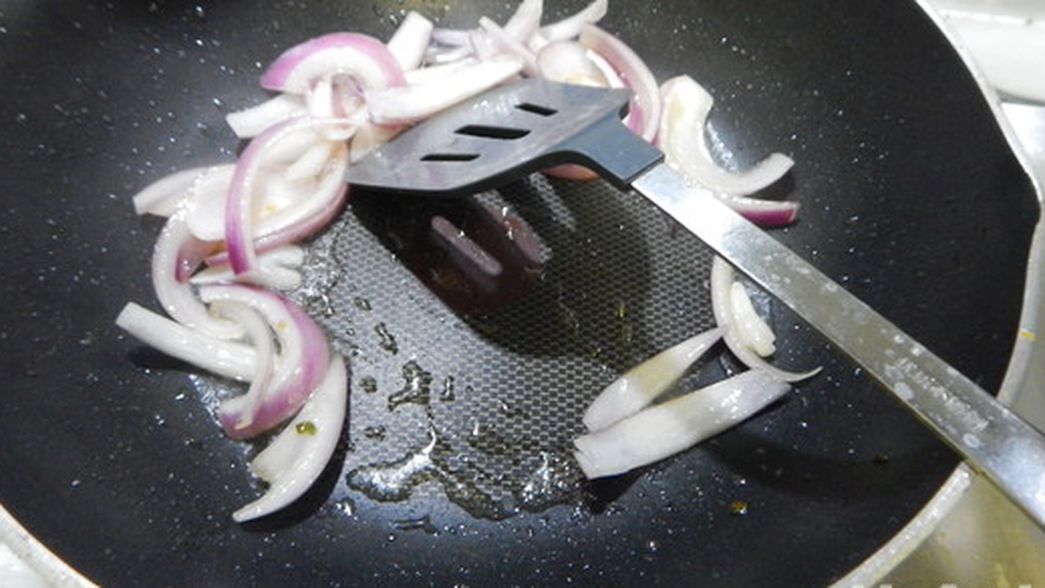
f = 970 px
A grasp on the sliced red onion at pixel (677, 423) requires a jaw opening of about 14 mm.
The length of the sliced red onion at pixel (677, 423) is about 60 mm.
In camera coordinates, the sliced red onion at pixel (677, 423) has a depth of 264 mm.
